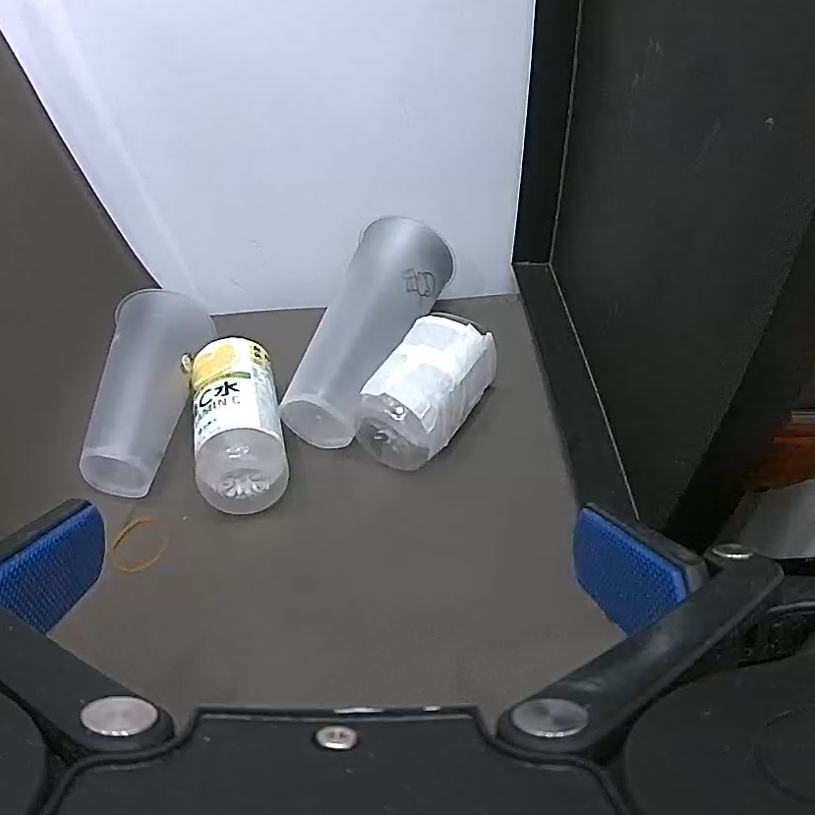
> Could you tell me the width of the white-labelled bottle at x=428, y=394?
A grasp on the white-labelled bottle at x=428, y=394 requires a jaw opening of about 2.6 in.
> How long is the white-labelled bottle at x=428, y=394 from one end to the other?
The longest side of the white-labelled bottle at x=428, y=394 is approximately 4.5 in.
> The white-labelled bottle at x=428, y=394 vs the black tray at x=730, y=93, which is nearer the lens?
Of the white-labelled bottle at x=428, y=394 and the black tray at x=730, y=93, the lower depth value goes to the black tray.
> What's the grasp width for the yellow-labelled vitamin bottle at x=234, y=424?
Side to side, the width of the yellow-labelled vitamin bottle at x=234, y=424 is about 2.2 in.
